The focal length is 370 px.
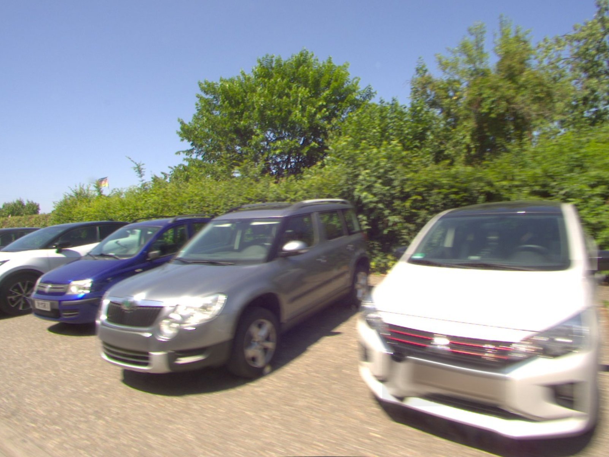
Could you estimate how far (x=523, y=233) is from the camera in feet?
15.2

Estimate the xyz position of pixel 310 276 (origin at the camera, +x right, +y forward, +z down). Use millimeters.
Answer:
(69, 4426, 550)

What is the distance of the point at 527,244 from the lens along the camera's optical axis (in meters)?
3.84

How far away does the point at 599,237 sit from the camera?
580 centimetres

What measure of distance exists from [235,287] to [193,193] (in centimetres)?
924

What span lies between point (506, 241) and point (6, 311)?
8.56 metres

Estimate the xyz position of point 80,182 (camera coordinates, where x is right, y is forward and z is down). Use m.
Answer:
(-10.31, 17.86, -2.01)

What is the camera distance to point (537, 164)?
736 cm

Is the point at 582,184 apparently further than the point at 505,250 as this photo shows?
Yes

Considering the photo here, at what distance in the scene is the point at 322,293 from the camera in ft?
15.9

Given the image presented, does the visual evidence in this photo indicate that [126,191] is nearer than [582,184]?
No

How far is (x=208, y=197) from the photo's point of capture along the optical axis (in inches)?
462

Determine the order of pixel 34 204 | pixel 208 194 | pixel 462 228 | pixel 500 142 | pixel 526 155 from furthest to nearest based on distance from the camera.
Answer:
pixel 34 204 > pixel 208 194 > pixel 500 142 > pixel 526 155 > pixel 462 228

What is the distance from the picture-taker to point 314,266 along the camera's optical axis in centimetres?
448

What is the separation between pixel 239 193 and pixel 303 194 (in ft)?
7.88

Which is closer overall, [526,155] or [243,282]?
[243,282]

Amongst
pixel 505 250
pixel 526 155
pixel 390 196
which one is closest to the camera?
pixel 505 250

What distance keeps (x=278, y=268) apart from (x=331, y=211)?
1823 millimetres

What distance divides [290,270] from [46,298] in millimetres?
3665

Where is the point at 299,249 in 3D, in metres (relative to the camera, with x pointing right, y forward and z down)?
(-0.05, 4.14, 0.23)

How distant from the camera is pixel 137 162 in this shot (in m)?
15.1

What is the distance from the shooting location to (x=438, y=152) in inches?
501

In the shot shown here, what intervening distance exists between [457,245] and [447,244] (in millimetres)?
120
